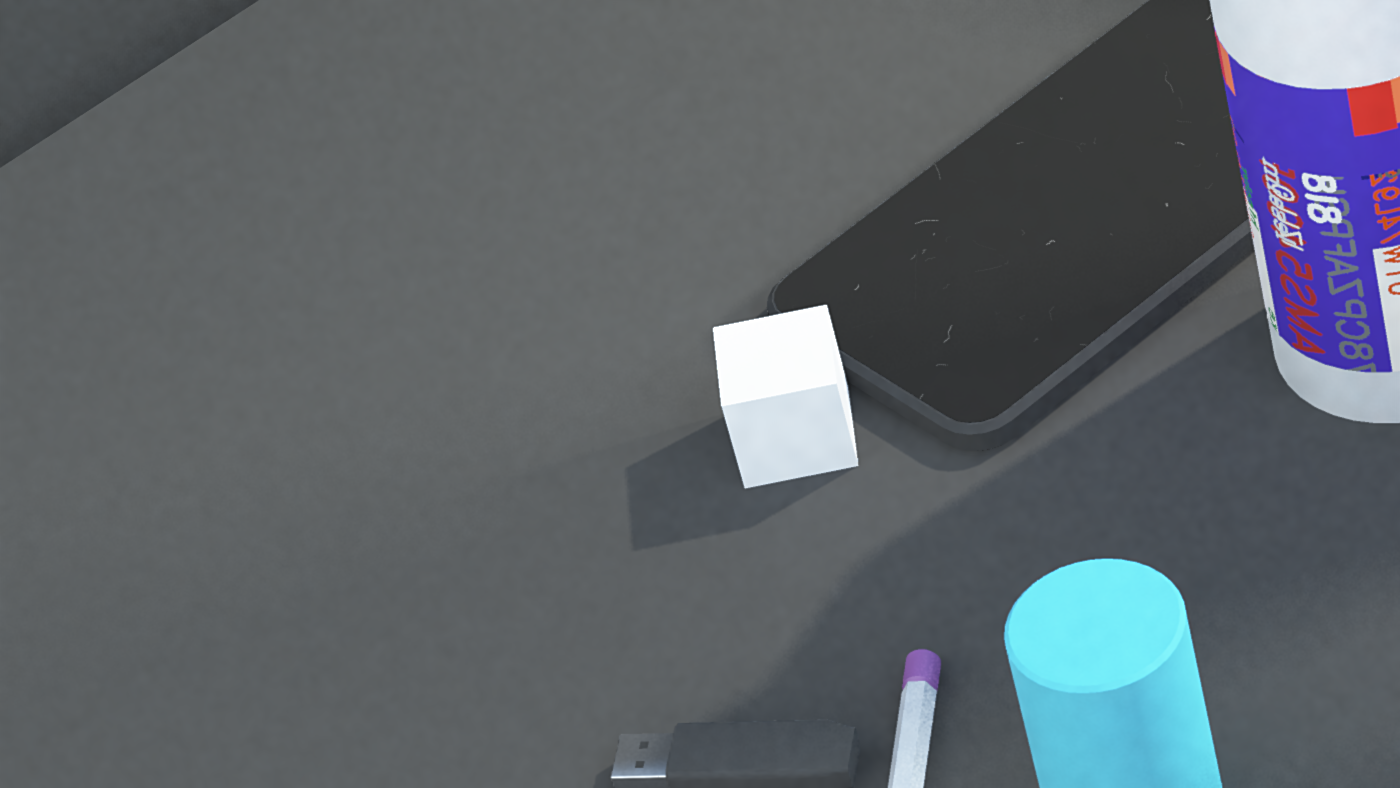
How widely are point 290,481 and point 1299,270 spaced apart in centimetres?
23.2

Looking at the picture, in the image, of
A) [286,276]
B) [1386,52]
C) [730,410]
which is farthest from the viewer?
[286,276]

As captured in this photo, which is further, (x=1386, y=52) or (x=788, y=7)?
(x=788, y=7)

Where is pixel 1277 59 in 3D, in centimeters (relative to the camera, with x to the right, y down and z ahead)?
(11.5, -6.6, 106.3)

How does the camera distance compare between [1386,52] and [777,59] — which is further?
[777,59]

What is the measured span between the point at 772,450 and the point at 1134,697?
0.516ft

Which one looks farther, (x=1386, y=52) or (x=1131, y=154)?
(x=1131, y=154)

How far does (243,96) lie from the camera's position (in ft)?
4.216

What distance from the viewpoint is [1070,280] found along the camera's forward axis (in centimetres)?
116.6

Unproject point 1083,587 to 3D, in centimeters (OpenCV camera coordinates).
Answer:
(7.4, 3.7, 102.6)

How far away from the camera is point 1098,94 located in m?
1.209

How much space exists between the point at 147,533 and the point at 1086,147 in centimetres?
22.6

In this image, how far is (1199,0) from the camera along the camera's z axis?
4.019 ft

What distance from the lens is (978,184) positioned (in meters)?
1.195

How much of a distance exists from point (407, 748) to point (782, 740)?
0.084m

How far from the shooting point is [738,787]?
1083 millimetres

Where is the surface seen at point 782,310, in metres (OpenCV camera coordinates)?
(0.018, -0.018, 1.178)

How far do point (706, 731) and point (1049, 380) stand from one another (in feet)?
0.382

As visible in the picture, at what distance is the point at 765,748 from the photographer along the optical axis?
1.084 m

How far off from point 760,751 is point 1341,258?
0.156m

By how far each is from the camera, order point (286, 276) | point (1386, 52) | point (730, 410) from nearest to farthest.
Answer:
point (1386, 52) → point (730, 410) → point (286, 276)

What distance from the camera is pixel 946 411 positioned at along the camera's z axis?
1144 mm

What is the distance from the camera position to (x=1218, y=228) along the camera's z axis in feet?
3.833
